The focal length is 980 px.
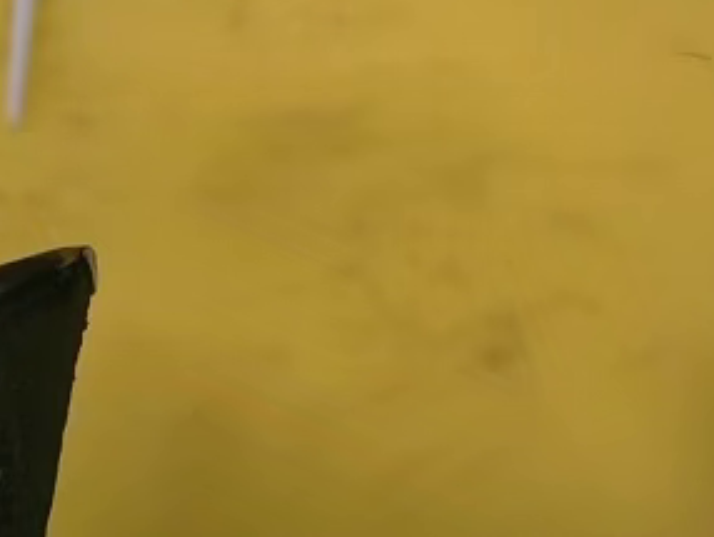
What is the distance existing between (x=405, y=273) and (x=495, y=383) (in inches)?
0.77

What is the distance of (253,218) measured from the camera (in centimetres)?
14.0

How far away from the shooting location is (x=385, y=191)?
0.14 metres

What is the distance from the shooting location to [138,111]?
5.80 inches

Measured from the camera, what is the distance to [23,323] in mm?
84

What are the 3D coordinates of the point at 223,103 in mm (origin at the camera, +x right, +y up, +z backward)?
(-21, 26, -149)

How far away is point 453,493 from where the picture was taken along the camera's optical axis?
0.404ft

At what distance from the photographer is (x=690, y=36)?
0.16 m

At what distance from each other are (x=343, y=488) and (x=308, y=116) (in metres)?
0.06

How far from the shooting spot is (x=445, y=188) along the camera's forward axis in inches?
5.72

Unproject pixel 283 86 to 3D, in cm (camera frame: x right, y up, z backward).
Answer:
(-1.1, 2.9, -15.2)

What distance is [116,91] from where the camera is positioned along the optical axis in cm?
14.9

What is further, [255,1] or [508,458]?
[255,1]

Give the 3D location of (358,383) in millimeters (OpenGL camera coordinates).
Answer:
(0, -15, -129)

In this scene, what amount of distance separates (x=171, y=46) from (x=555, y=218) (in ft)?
0.22

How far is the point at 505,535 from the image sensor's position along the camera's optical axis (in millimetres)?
120

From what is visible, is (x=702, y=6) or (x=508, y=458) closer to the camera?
(x=508, y=458)
